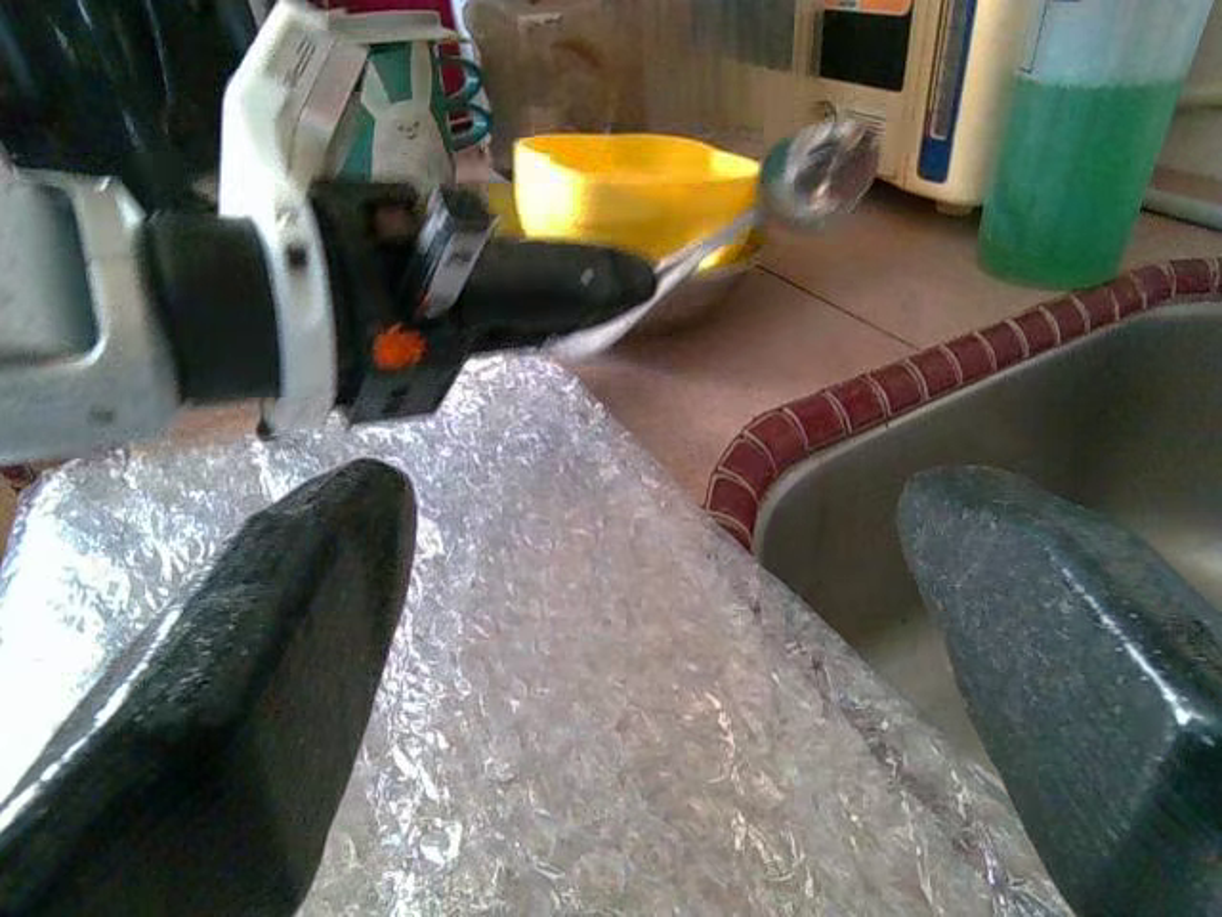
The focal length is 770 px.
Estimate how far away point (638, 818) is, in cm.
13.1
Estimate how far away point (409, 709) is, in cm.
15.6
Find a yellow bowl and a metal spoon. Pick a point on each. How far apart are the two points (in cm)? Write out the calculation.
Yellow bowl: at (638, 191), depth ≈ 27.3 cm
Metal spoon: at (816, 172), depth ≈ 29.6 cm
Difference in the image plane ≈ 7.2 cm
Depth difference = 29.6 - 27.3 = 2.3 cm
Total distance = √(difference in the image plane² + depth difference²) = √(7.2² + 2.3²) = 7.6 cm
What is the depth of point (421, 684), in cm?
16.1
